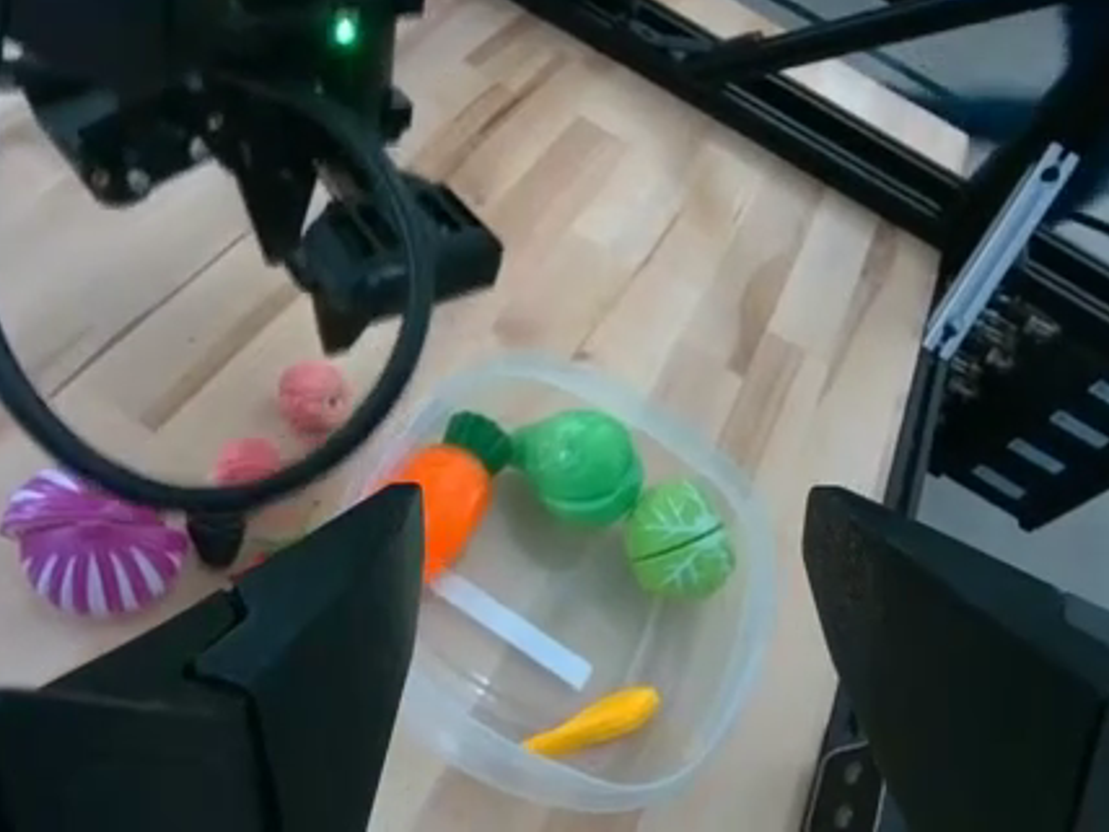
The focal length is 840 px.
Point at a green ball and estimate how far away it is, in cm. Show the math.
Pixel: (680, 550)
Edge pixels: (658, 485), (695, 598)
Size in the image = √((695 − 658)² + (598 − 485)²) = 119 px
True size ≈ 5.0 cm
Depth = focal length × true size / size in the image = 840 × 5.0 / 119 = 35.3 cm
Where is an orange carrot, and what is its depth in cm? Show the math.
Pixel: (457, 465)
Edge pixels: (412, 455), (478, 521)
Size in the image = √((478 − 412)² + (521 − 455)²) = 93 px
True size ≈ 3.8 cm
Depth = focal length × true size / size in the image = 840 × 3.8 / 93 = 34.3 cm
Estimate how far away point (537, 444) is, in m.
0.37
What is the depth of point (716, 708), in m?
0.36
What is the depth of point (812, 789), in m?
0.35
